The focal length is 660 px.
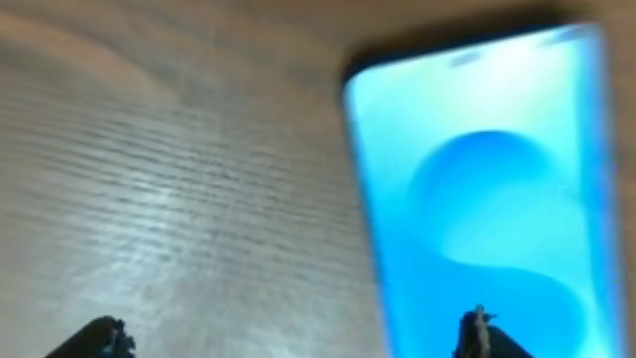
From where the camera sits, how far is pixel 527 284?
0.713 feet

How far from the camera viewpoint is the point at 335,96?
201 millimetres

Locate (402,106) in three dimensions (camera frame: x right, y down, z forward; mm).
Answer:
(25, -22, 196)

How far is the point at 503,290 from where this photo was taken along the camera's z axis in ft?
0.71

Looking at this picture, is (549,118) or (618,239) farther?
(618,239)

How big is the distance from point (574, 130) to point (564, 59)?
0.88 inches

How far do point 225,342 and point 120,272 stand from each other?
0.140ft

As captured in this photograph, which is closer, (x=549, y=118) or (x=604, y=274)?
(x=549, y=118)

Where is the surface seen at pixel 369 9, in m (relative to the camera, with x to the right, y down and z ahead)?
(0.015, -0.051, 0.193)

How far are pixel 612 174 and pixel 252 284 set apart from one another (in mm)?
123

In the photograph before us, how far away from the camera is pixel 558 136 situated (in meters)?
0.20

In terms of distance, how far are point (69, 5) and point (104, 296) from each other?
3.68 inches

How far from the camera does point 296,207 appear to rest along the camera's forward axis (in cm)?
21.1

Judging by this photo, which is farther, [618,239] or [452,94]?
[618,239]

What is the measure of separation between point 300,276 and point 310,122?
52mm

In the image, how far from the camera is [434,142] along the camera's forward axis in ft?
0.66

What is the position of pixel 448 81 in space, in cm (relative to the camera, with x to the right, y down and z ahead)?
(3.8, -2.9, 19.4)

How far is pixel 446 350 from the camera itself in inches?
8.81

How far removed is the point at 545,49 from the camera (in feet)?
0.63

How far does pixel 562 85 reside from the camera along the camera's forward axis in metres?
0.20
